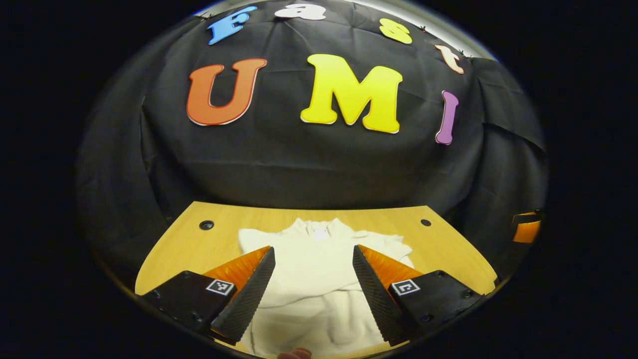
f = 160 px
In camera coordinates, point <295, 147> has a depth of 19.3 in.
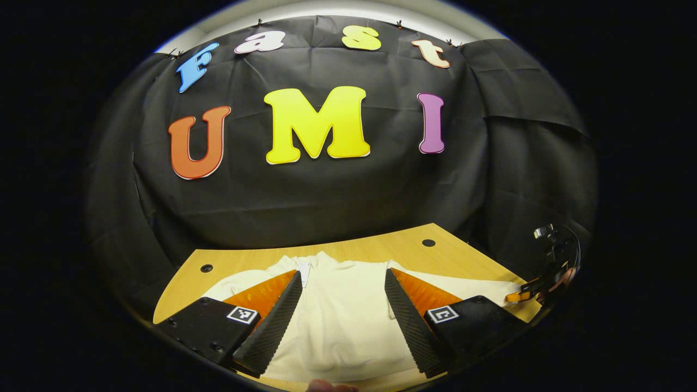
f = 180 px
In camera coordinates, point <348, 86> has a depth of 18.9 in.
